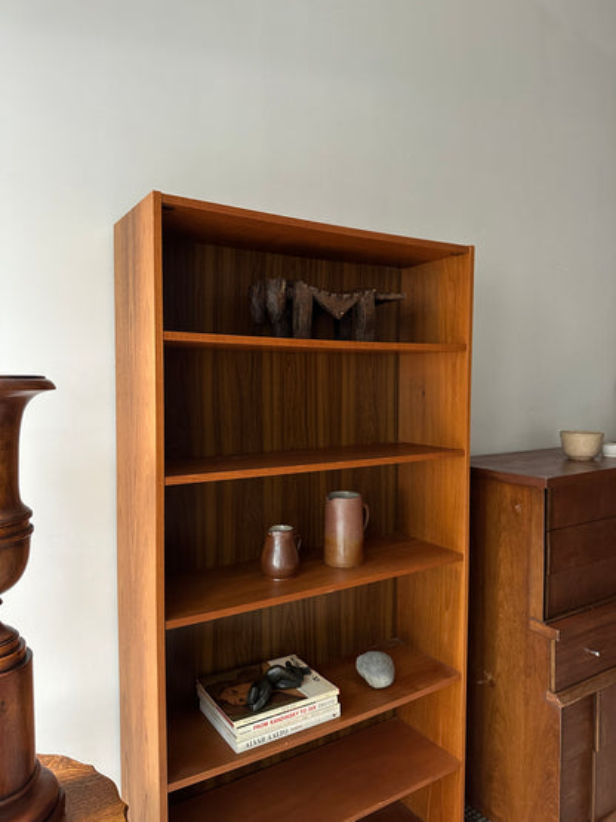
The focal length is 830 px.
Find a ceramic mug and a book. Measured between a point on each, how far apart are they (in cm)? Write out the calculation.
Ceramic mug: at (345, 529), depth ≈ 209.7 cm
Book: at (240, 685), depth ≈ 205.6 cm
Offset in the image plane ≈ 46.2 cm
Depth offset = 209.7 − 205.6 = 4.1 cm
Straight-line distance = √(offset in the image plane² + depth offset²) = √(46.2² + 4.1²) = 46.4 cm
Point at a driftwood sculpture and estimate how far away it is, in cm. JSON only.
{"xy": [301, 305], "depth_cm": 200.3}
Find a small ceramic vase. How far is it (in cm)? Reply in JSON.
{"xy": [280, 553], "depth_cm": 201.0}
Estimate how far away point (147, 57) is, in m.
2.011
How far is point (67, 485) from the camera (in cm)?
195.7
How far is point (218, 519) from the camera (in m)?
2.116
